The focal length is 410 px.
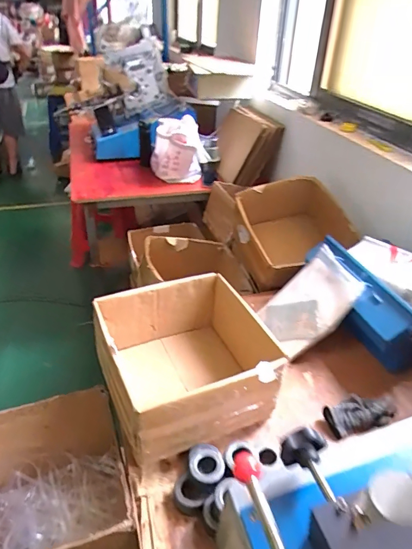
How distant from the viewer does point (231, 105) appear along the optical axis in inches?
74.23

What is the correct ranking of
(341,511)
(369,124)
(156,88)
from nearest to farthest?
(341,511)
(369,124)
(156,88)

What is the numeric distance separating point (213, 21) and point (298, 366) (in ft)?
7.67

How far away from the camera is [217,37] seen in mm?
2541

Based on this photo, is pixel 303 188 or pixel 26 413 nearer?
pixel 26 413

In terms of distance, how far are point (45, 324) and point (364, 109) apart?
5.722 feet

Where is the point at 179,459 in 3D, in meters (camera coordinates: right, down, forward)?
(-0.051, 0.354, 0.781)

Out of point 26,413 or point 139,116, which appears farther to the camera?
point 139,116

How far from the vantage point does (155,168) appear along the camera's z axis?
177.1 cm

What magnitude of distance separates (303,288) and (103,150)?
1.29 metres

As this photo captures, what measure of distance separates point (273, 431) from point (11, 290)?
1873 millimetres

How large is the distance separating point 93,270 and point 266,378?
1.70 meters

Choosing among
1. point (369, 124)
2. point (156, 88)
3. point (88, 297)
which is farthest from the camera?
point (88, 297)

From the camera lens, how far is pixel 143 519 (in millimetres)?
696

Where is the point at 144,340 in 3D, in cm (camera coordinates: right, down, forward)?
(-15.3, 16.4, 101.1)

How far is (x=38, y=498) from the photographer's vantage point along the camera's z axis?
34.93 inches

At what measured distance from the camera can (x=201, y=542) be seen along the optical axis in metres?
0.68

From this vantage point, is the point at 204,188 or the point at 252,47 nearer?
the point at 204,188

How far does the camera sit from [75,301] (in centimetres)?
216.6

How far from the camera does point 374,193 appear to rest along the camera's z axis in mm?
1320

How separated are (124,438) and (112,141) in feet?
5.03

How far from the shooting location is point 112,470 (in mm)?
1004

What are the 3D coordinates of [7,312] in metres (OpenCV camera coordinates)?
(-1.051, 0.203, 2.159)
